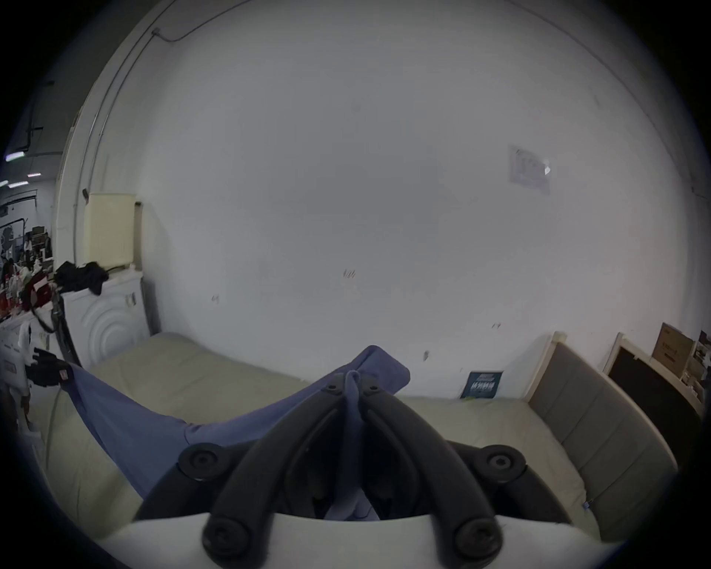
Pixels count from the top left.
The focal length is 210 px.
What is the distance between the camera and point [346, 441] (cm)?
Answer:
Looks like 8.0 centimeters.
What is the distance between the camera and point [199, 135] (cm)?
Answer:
Looks like 71.3 centimeters.
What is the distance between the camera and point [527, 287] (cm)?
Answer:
Looks like 66.3 centimeters.
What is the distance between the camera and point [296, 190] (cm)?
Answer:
Looks like 71.7 centimeters.
